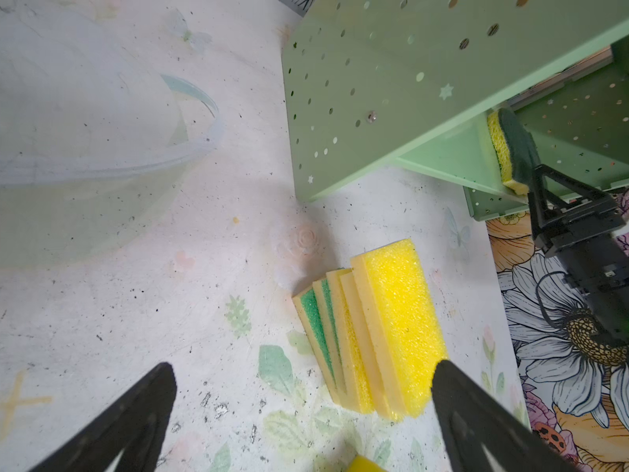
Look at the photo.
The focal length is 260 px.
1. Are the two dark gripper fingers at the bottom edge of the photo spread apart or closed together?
They are spread apart.
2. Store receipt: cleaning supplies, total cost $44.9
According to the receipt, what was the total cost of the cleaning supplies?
The total cost was $44.9.
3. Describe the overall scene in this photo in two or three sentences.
A group of yellow and green sponges rests on a pale, worn surface with a faded floral pattern, near a light-green structure with perforated panels. Dark gripper fingers show at the bottom edge, and a second black gripper on the right holds another sponge inside the green structure. A clear plastic-looking object is at the upper left, and a bold flower print is at the right.
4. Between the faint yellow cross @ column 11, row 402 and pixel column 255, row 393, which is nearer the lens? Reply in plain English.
Weighing pixel column 255, row 393 against the faint yellow cross @ column 11, row 402 for camera distance, the nearer is the faint yellow cross @ column 11, row 402.
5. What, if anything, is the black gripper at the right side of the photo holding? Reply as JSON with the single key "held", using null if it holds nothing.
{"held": "sponge"}
